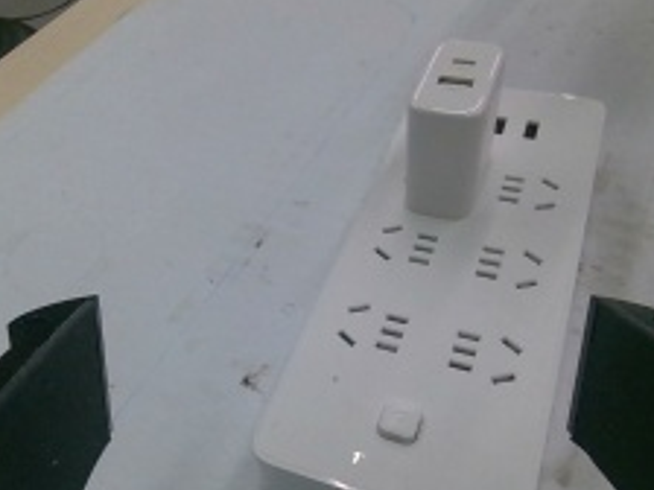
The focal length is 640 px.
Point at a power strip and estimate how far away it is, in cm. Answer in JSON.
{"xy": [404, 421], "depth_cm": 19.8}
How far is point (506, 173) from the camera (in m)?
0.264
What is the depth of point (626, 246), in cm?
27.0
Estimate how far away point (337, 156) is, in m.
0.330
